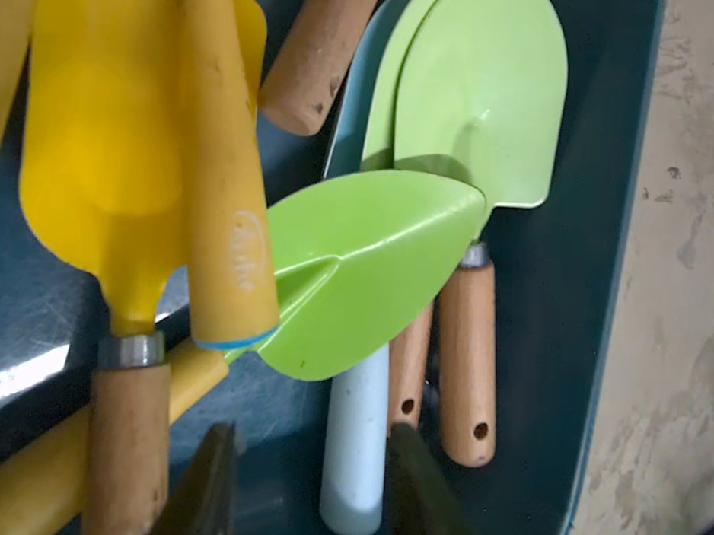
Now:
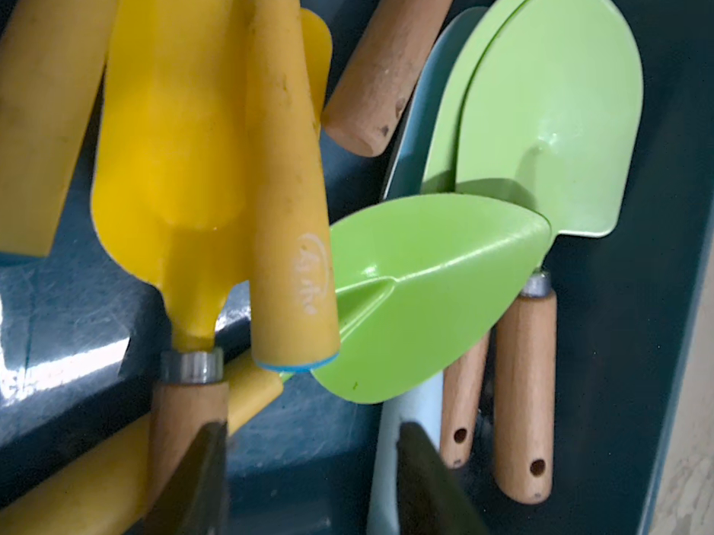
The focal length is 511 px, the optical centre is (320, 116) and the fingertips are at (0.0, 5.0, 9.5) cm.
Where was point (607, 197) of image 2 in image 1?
[538, 169]
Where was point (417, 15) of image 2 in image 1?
out of view
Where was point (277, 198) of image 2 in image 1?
[212, 177]
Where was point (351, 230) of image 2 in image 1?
[292, 210]
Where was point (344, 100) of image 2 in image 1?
[278, 81]
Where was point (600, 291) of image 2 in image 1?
[534, 260]
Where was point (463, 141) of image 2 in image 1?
[400, 119]
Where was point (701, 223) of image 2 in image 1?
[622, 191]
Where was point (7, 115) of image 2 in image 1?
out of view
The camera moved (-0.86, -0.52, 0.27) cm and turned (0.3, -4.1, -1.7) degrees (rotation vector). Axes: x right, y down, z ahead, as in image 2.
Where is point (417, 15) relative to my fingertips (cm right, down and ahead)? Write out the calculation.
Match in image 1: out of view, so can't triangulate
Depth ≈ 16.8 cm
Right of the camera ≈ 3.2 cm
Down from the camera ≈ -3.1 cm
Offset = (right, down, depth) − fingertips = (3.2, -3.1, 16.8) − (0.0, 5.0, 9.5) = (3.2, -8.1, 7.3) cm
Would closing now pinch that exact spot? no
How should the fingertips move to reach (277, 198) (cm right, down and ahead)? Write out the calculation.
Match in image 1: (212, 177)
Lens distortion: small
Without the rotation = (212, 177) rotated by (-0.3, 4.1, 1.7) degrees = (248, 176)
Parallax in x = 248 − 277 = -29 px
Pixels from centre = 248 − 320 = -72 px
Depth = (focal length × move right − pixels from centre × move ahead) / parallax = (511 × (-0.86) − (-72) × 0.27) / (-29) = (-439.46 − (-19.44)) / (-29) = -420.02 / (-29) = 14.5 cm
Right of the camera = (x − centre x) × depth / focal length = (277 − 320) × 14.5 / 511 = -1.2 cm
Down from the camera = (y − centre y) × depth / focal length = (198 − 116) × 14.5 / 511 = 2.3 cm
Offset = (right, down, depth) − fingertips = (-1.2, 2.3, 14.5) − (0.0, 5.0, 9.5) = (-1.2, -2.7, 5.0) cm
Would closing now pinch that exact spot? no
